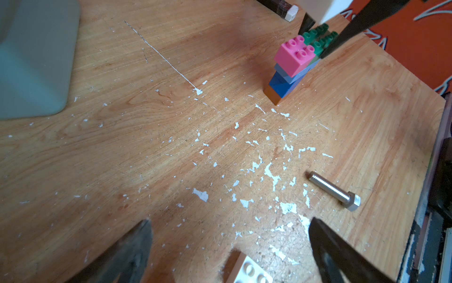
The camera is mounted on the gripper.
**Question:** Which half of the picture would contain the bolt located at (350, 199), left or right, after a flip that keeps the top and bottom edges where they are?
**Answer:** left

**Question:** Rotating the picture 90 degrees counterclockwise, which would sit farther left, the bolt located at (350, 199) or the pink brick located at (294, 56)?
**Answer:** the pink brick

